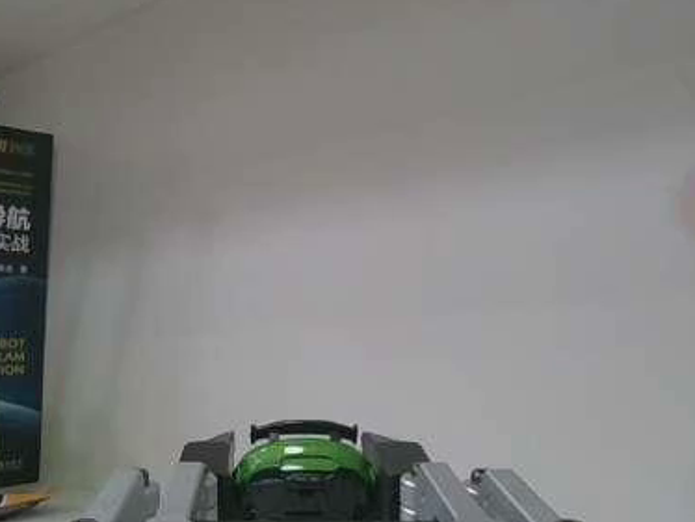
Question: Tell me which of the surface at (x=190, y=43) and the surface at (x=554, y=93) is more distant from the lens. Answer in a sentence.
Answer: The surface at (x=190, y=43) is further.

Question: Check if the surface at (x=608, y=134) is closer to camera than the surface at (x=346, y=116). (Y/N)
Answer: Y

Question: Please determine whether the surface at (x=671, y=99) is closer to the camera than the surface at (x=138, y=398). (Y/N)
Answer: Y

